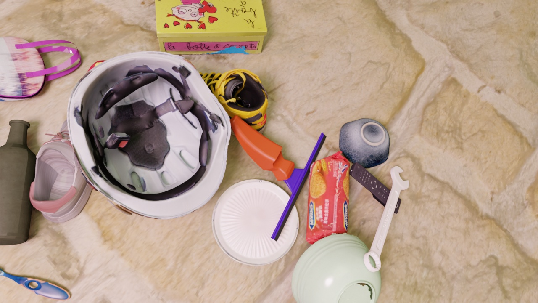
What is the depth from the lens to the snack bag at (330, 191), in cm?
69.9
